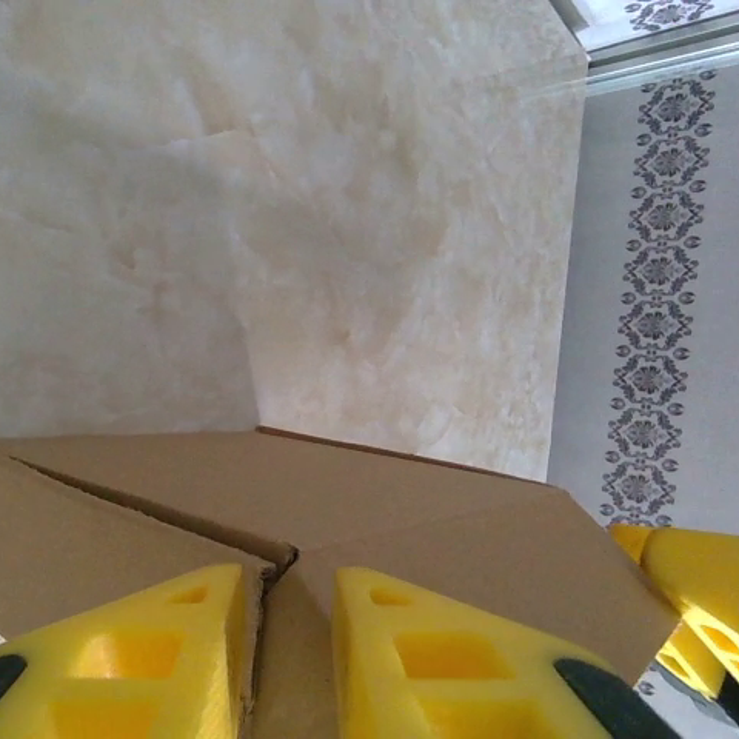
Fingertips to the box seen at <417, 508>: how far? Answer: 6.9 cm
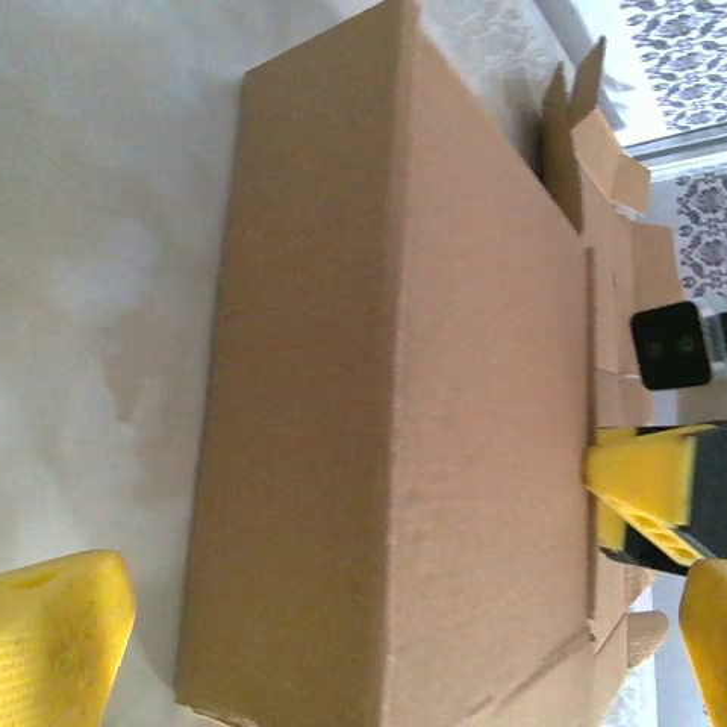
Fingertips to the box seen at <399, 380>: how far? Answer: 3.9 cm
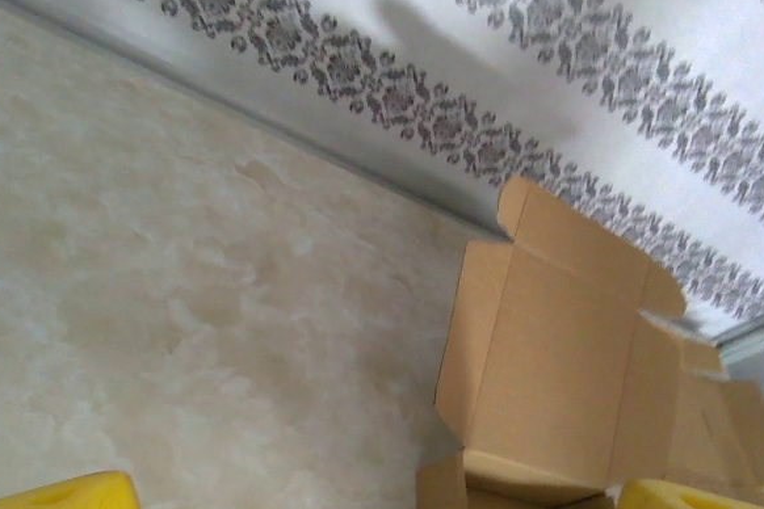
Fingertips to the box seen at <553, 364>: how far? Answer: 30.7 cm
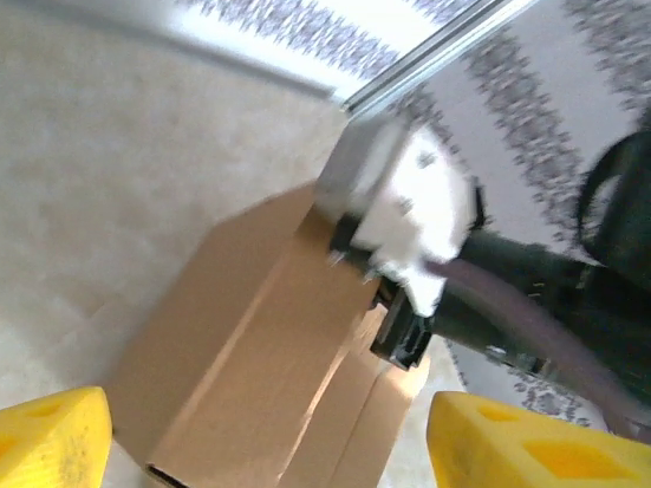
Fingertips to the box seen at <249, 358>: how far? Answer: 9.4 cm
